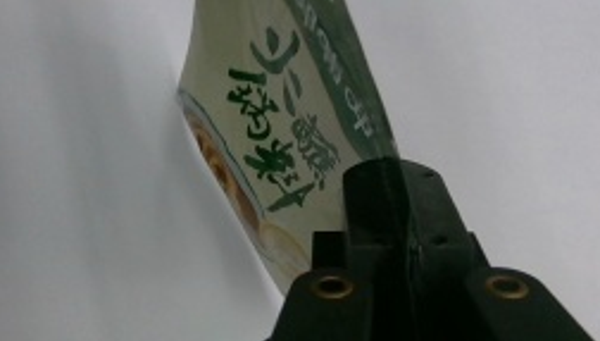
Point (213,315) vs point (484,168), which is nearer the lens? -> Point (213,315).
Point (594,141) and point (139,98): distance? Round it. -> Around 30 cm.
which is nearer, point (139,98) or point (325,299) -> Point (325,299).
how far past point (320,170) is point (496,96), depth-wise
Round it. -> Around 20 cm.
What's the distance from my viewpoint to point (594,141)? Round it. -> Around 35 cm.
